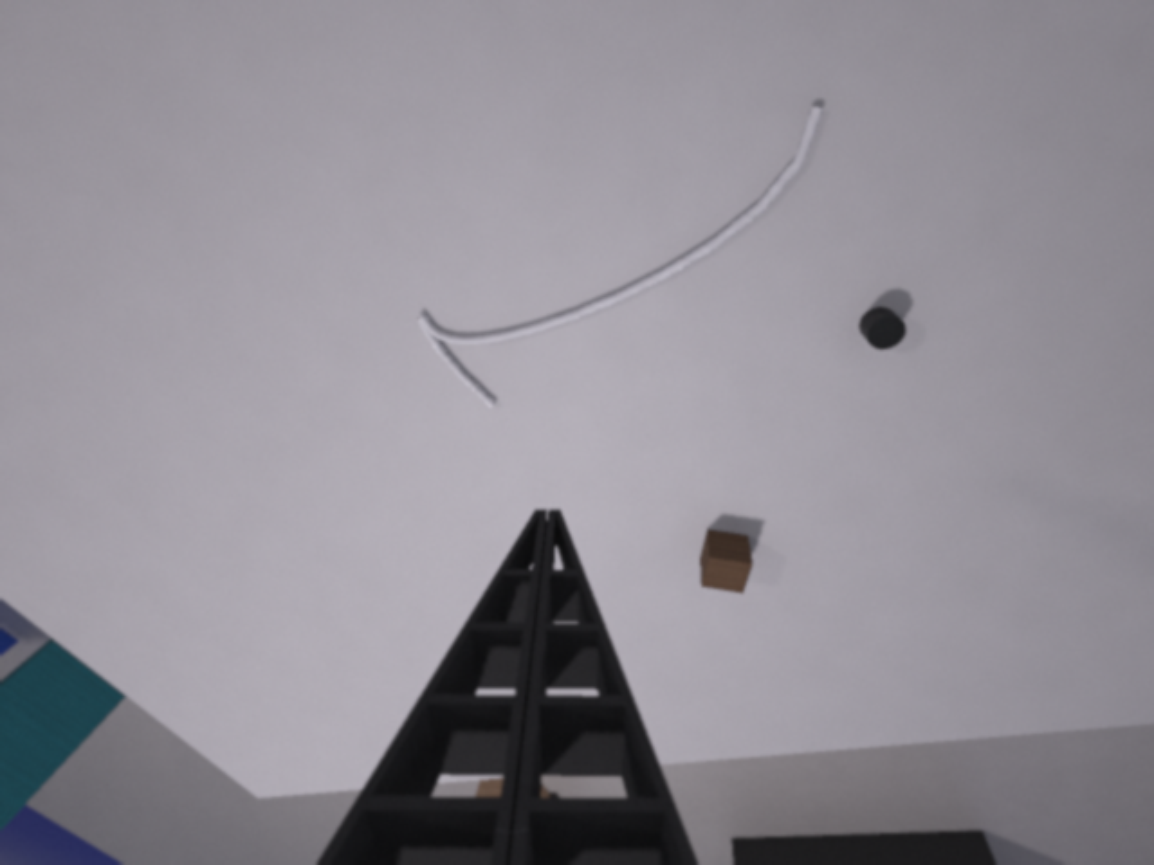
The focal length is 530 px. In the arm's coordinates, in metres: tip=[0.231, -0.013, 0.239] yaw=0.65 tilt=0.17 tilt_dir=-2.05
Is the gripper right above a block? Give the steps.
Block: at (725, 561)
Spot straight below the gripper: (622, 286)
Error right in the picture ≈ 0.102 m
Error up in the picture ≈ -0.219 m
Picture right, in the arm's axes = (cos(yaw), sin(yaw)) = (cos(0.65), sin(0.65)) = (0.796, 0.605)
Picture up, in the arm's axes = (-sin(yaw), cos(yaw)) = (-0.605, 0.796)
Move = error right × picture right + error up × picture up = 0.102 × (0.796, 0.605) + (-0.219) × (-0.605, 0.796) = (0.214, -0.113) m
Target = tip + move = (0.231, -0.013) + (0.214, -0.113) = (0.445, -0.126) m
Distance to move = √(0.214² + (-0.113)²) = 0.242 m
Lined up (within 0.02 m)? 0.242 ≥ 0.02, so no
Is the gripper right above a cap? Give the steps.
Cap: at (882, 328)
Spot straight below the gripper: (622, 286)
Error right in the picture ≈ 0.175 m
Error up in the picture ≈ -0.015 m
Picture right, in the arm's axes = (cos(yaw), sin(yaw)) = (cos(0.65), sin(0.65)) = (0.796, 0.605)
Picture up, in the arm's axes = (-sin(yaw), cos(yaw)) = (-0.605, 0.796)
Move = error right × picture right + error up × picture up = 0.175 × (0.796, 0.605) + (-0.015) × (-0.605, 0.796) = (0.148, 0.094) m
Target = tip + move = (0.231, -0.013) + (0.148, 0.094) = (0.379, 0.081) m
Distance to move = √(0.148² + 0.094²) = 0.175 m
Lined up (within 0.02 m)? 0.175 ≥ 0.02, so no
